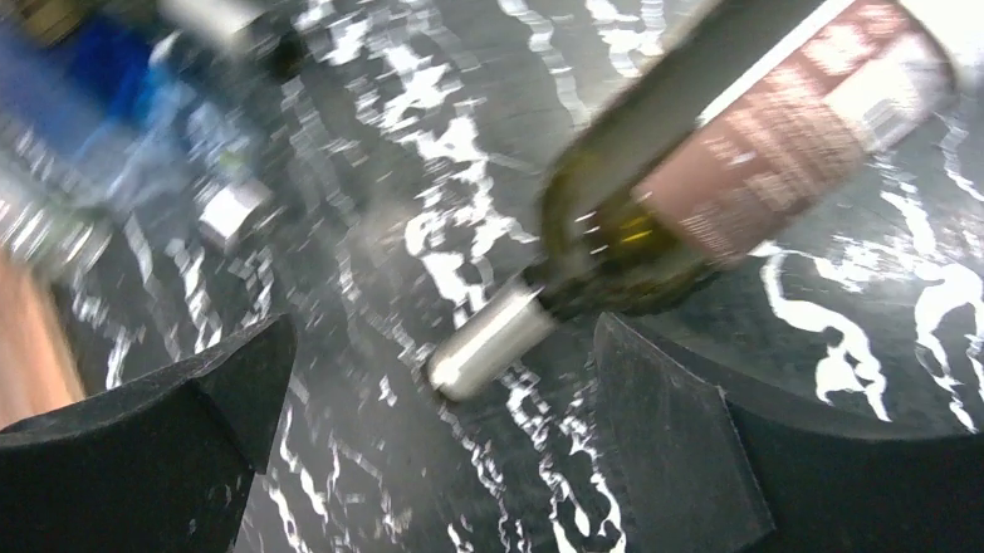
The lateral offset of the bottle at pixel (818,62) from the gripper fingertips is 4.0 inches right.
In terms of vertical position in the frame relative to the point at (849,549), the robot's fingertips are further up.
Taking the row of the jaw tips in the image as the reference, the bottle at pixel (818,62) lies above it.
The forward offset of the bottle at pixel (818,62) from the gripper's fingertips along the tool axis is 2.1 inches.
